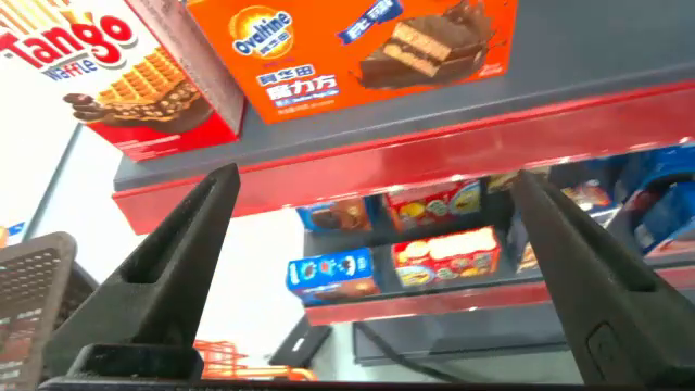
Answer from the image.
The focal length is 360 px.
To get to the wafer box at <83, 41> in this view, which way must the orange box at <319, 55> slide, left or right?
left
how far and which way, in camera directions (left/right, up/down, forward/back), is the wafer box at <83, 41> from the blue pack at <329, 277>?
left: 10.8 cm, up: 19.5 cm and back: 34.7 cm
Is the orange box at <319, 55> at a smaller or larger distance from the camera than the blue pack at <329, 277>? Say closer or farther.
closer
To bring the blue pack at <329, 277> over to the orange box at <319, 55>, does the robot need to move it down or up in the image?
up
